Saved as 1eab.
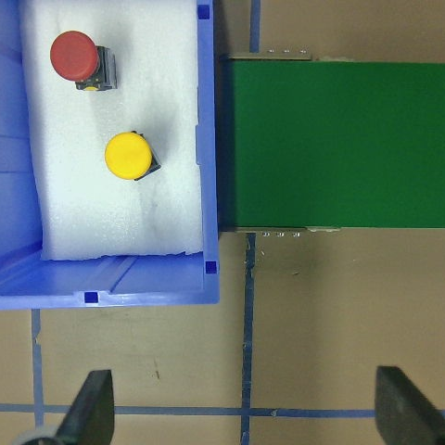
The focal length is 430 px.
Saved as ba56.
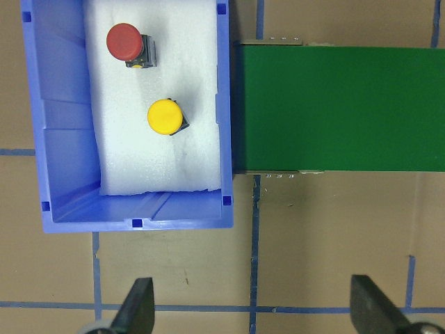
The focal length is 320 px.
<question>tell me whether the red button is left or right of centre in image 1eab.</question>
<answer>left</answer>
